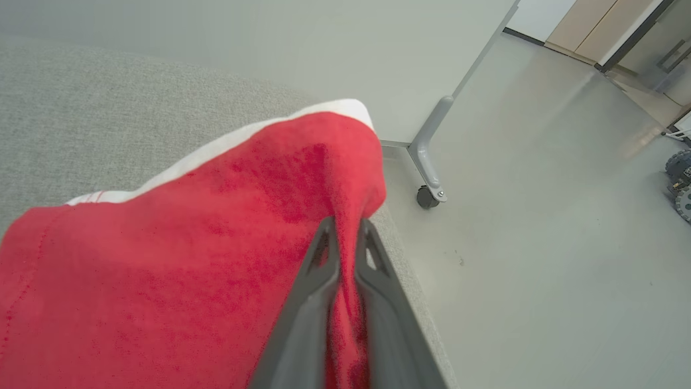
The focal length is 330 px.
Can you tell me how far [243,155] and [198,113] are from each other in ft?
0.560

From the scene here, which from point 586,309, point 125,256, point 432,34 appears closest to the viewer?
point 125,256

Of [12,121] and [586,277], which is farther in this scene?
[586,277]

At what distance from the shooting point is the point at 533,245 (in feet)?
3.436

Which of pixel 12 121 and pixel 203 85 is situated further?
pixel 203 85

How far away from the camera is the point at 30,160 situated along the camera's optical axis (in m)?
0.174

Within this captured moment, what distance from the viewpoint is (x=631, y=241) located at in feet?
4.281

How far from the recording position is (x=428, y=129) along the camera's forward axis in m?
0.862

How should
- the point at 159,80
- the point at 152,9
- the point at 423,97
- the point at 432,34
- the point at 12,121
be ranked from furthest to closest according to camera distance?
the point at 423,97 > the point at 432,34 > the point at 152,9 > the point at 159,80 > the point at 12,121

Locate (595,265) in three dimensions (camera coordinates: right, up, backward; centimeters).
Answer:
(83.8, -23.9, -110.6)

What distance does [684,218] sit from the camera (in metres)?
1.623

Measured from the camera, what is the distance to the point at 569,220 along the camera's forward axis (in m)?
1.232

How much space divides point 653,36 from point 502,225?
342.3 centimetres

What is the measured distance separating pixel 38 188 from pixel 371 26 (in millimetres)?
586

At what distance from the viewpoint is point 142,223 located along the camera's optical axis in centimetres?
11.8

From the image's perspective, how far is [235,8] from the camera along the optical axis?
0.528m

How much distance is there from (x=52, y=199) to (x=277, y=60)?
51.9cm

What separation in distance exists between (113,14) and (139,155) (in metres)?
0.436

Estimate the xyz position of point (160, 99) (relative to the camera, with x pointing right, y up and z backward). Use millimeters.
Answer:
(-146, 75, -251)

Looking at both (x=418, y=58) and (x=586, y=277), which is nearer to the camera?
(x=418, y=58)

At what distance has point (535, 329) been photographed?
2.738ft

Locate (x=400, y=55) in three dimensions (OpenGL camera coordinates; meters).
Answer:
(0.114, 0.288, -0.682)

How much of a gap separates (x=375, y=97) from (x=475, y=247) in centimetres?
52.0
